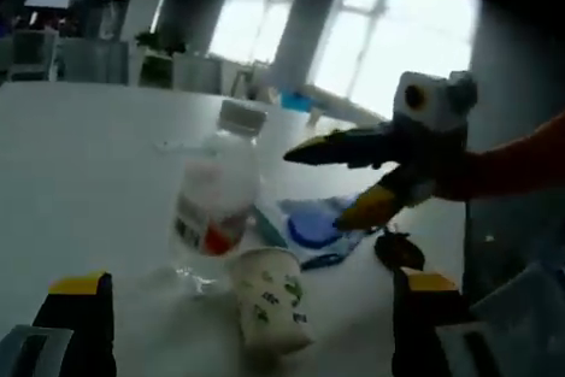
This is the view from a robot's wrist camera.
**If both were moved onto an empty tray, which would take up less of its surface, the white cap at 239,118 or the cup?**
The white cap.

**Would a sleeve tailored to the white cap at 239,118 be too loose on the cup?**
No.

